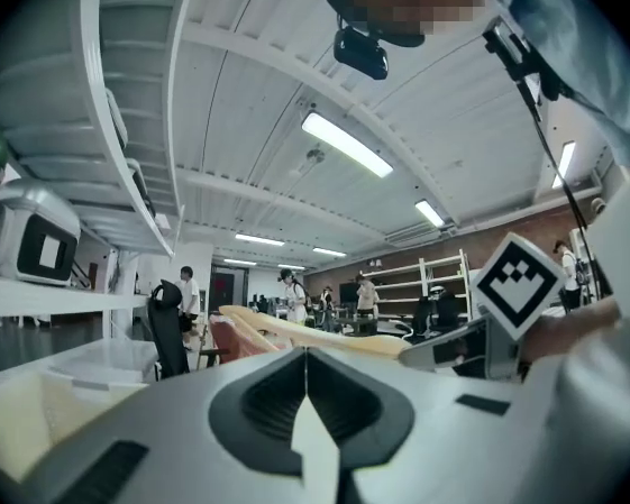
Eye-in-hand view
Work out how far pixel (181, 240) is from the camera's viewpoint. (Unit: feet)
12.6

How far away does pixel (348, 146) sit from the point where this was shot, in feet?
5.1

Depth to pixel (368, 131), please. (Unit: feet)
5.6

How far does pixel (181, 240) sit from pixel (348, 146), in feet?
15.2

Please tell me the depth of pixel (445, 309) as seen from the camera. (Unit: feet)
9.7

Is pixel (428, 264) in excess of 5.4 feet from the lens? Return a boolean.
True

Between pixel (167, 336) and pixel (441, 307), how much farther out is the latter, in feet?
7.7

